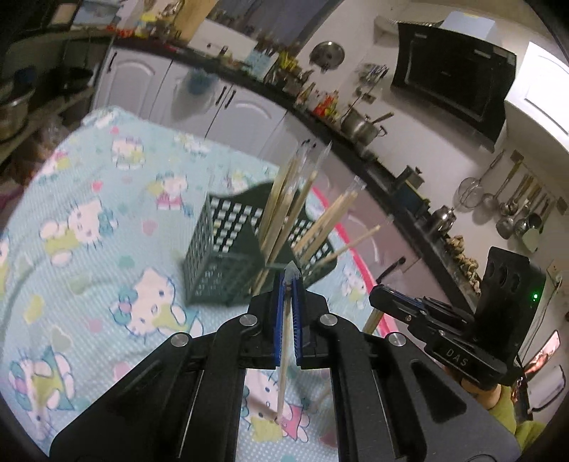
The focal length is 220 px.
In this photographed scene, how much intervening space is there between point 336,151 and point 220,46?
1.349m

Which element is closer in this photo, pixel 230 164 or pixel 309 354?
pixel 309 354

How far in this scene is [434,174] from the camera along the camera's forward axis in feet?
3.327

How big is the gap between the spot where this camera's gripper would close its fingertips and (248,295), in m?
0.171

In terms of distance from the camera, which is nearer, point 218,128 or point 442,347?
point 442,347

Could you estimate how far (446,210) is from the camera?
29.56 inches

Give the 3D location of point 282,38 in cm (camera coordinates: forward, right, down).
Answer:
(137.3, -1.2, -161.7)

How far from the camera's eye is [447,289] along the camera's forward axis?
45.0 centimetres

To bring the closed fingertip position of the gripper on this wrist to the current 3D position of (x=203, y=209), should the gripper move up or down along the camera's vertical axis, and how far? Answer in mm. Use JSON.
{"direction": "up", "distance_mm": 53}

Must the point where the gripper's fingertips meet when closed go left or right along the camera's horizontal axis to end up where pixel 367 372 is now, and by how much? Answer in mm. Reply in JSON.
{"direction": "right", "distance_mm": 25}

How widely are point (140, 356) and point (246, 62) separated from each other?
190.7cm

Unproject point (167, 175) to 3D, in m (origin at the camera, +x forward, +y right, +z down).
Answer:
(0.390, -0.235, -0.103)

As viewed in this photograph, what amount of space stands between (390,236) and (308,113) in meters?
1.126

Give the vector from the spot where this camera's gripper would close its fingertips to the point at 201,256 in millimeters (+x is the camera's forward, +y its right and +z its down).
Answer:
(85, -86, -3)

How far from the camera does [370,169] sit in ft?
2.937

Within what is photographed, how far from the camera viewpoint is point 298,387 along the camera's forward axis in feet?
0.765

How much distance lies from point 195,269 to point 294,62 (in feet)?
6.158

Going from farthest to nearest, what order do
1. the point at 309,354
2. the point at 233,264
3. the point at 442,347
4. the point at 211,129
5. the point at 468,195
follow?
the point at 211,129 → the point at 468,195 → the point at 233,264 → the point at 442,347 → the point at 309,354

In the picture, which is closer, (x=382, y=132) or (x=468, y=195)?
(x=468, y=195)

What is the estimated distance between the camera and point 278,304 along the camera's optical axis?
89 mm

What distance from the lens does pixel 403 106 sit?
1220 millimetres

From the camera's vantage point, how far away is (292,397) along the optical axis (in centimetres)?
21.6

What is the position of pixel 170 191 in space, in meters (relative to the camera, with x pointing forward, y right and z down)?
(0.365, -0.211, -0.065)

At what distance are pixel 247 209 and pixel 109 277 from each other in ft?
0.643

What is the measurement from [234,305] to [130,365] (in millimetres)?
166

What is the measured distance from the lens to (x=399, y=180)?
40.82 inches

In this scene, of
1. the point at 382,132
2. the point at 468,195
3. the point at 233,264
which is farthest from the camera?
the point at 382,132
